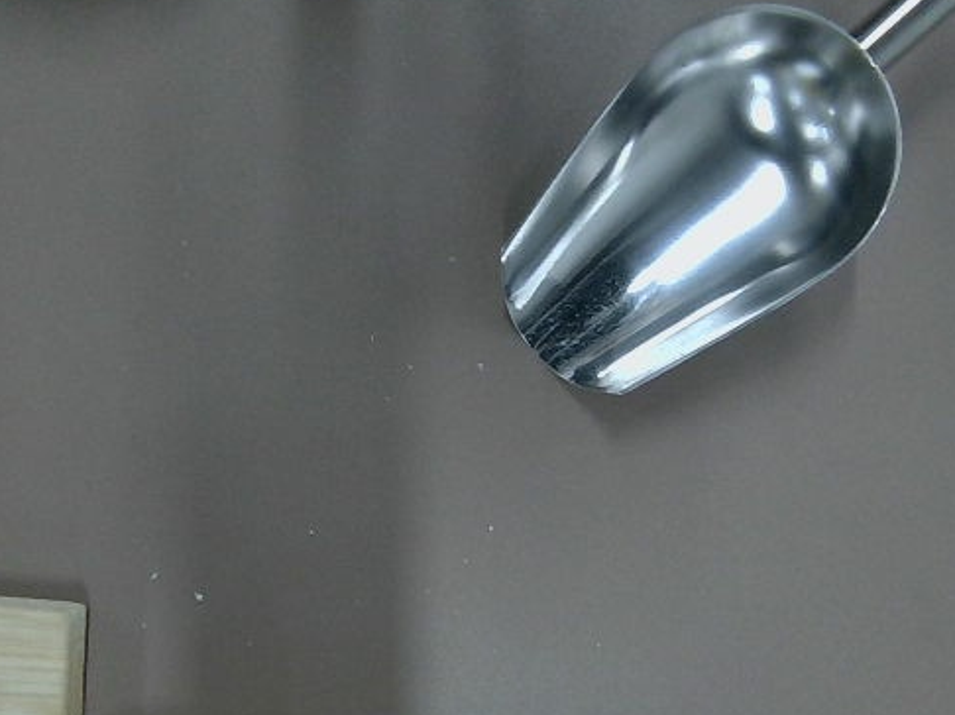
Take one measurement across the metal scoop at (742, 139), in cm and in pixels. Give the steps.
True span ≈ 9.7 cm
Endpoints: (657, 54), (854, 251)
Span in pixels = √((854 − 657)² + (251 − 54)²) = 279 px
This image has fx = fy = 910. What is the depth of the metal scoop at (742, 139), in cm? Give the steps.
Distance from the camera = focal length × true span / span in pixels = 910 × 9.7 / 279 = 31.6 cm
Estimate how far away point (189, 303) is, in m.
0.359
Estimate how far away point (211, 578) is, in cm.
36.1
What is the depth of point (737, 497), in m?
0.352
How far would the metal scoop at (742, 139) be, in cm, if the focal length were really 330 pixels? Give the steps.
Distance from the camera = focal length × true span / span in pixels = 330 × 9.7 / 279 = 11.5 cm
